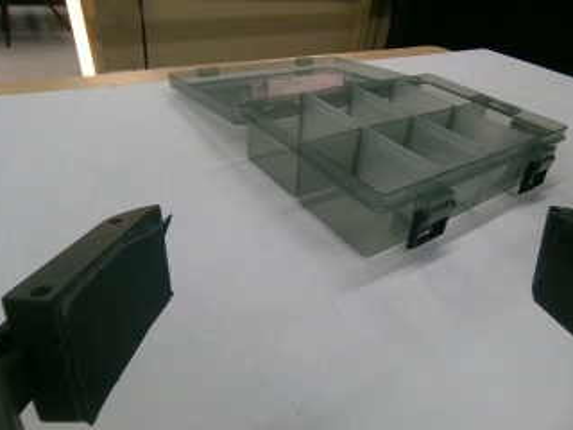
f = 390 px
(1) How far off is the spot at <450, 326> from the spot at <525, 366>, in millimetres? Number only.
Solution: 33
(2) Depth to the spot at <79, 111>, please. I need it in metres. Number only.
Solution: 0.325
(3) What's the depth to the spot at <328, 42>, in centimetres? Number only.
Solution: 181.9
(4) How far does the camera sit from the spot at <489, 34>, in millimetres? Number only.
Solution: 1248
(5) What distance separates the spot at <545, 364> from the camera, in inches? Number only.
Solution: 6.3
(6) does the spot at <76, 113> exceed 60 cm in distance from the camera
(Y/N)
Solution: N
